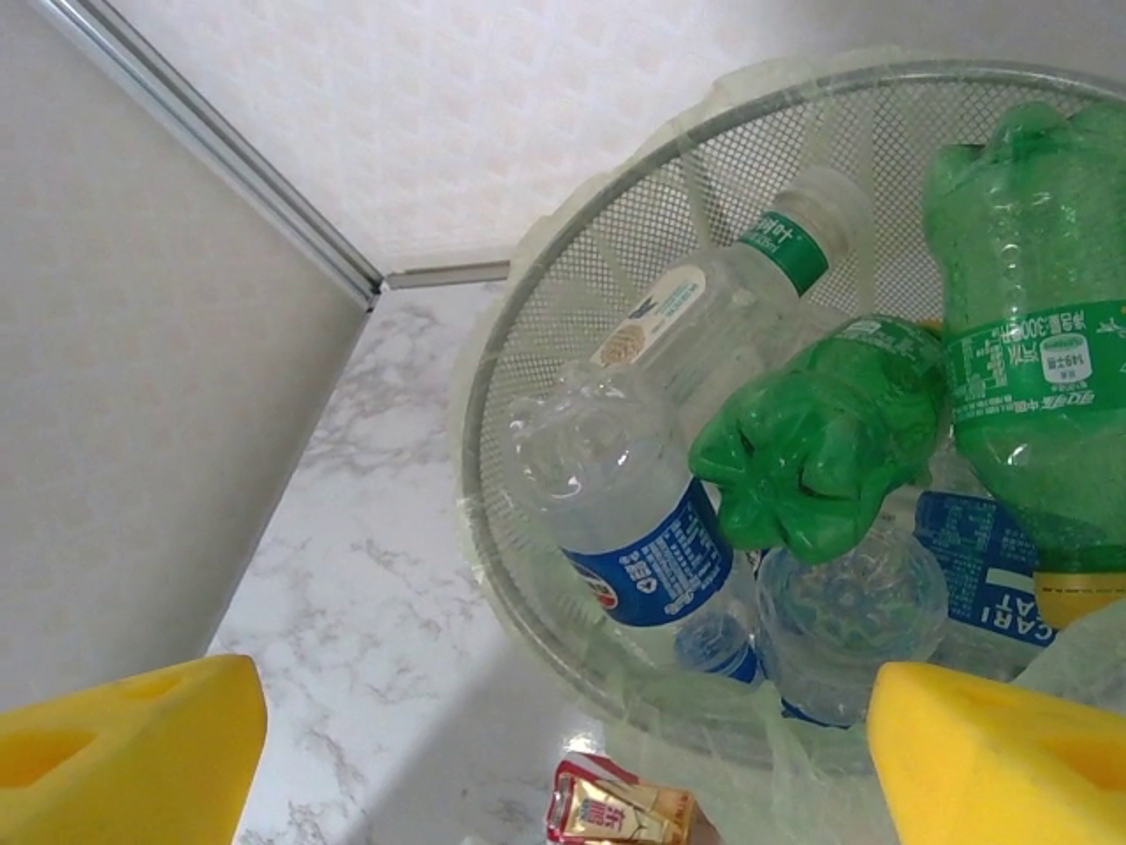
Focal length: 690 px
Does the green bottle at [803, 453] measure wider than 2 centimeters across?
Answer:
yes
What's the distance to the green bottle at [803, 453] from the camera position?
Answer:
about 20.8 centimeters
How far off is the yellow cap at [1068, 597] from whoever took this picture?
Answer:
about 19.9 centimeters
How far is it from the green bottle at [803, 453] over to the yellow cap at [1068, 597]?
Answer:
about 8.6 centimeters
